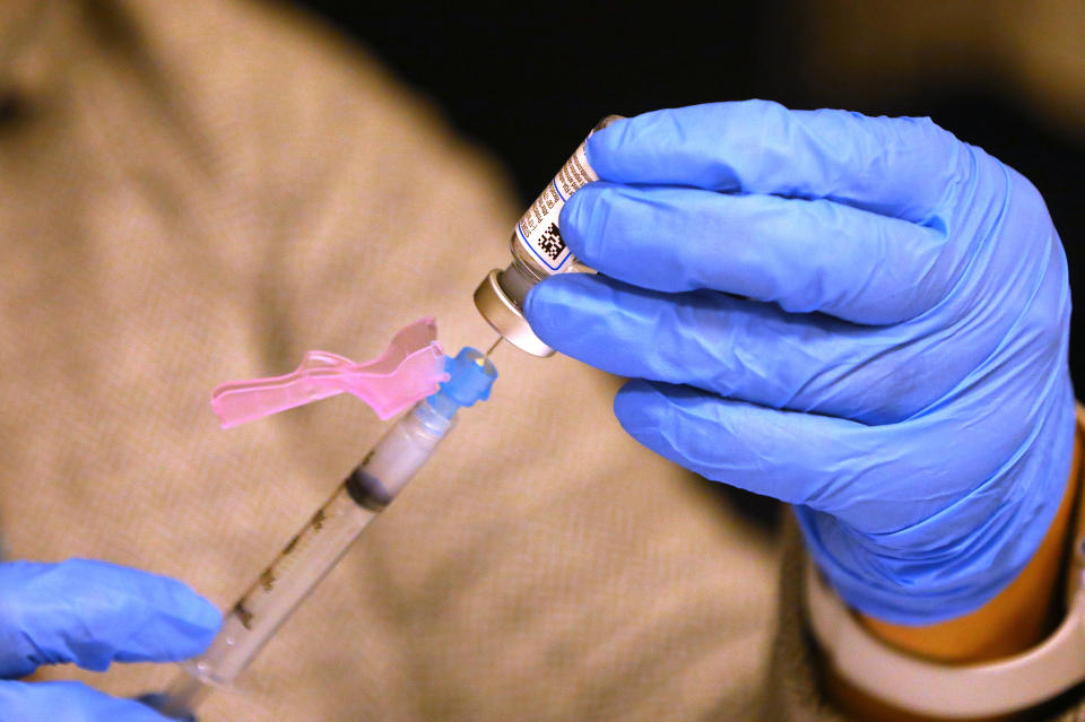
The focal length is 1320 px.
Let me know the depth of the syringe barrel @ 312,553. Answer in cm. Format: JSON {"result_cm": 21.1}
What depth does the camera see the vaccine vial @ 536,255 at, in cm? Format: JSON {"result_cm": 18.8}
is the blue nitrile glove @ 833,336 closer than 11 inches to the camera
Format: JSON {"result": true}
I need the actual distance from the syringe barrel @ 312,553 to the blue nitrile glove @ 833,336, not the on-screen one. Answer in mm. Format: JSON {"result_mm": 89}
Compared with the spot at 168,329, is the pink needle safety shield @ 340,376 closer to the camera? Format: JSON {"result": true}
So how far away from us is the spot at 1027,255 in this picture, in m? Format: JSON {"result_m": 0.194}
